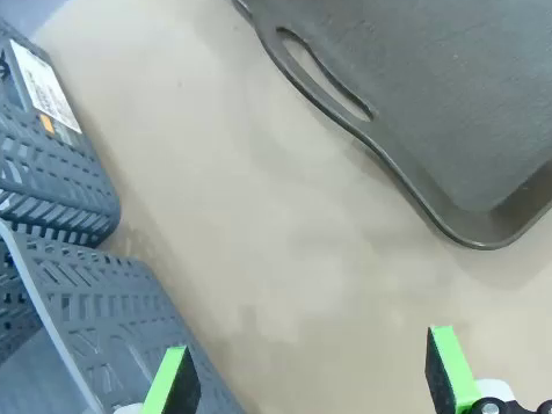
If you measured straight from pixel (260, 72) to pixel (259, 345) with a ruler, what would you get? Around 6.8 inches, point to point.
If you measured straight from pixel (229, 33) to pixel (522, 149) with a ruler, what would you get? Around 8.2 inches, point to point.
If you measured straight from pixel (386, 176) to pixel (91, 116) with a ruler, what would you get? Around 8.6 inches, point to point.
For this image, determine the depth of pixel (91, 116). About 11.7 inches.
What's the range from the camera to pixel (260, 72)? Roughly 10.6 inches.
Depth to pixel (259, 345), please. About 9.6 inches.
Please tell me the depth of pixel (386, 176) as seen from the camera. Depth: 9.5 inches.
